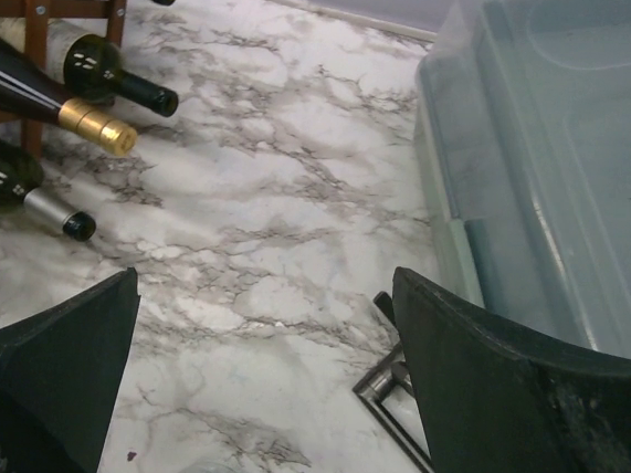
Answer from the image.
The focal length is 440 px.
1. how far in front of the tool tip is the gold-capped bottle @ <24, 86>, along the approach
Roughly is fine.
Roughly 0.26 metres
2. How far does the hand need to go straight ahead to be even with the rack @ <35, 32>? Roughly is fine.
Roughly 0.34 metres
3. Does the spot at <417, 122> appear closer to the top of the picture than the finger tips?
Yes
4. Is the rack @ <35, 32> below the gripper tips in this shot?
No
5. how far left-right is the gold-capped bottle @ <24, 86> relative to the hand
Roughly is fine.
Left 0.22 metres
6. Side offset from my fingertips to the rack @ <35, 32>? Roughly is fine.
Left 0.24 metres
